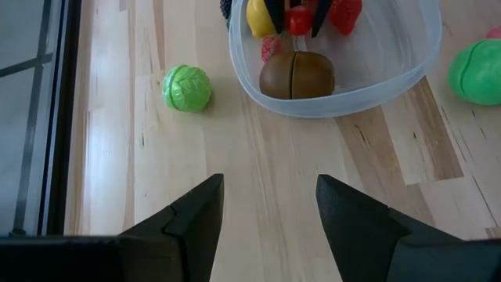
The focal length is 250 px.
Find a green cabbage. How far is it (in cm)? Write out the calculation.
Position in the image: (186, 88)
Edge pixels: (162, 84), (211, 92)
Size in the image = √((211 − 162)² + (92 − 84)²) = 50 px
True size ≈ 5.1 cm
Depth = focal length × true size ÷ size in the image = 250 × 5.1 ÷ 50 = 25.5 cm
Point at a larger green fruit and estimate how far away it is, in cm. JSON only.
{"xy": [475, 72], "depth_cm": 18.6}
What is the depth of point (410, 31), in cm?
24.1
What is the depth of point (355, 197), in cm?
8.2
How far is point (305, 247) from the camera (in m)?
0.21
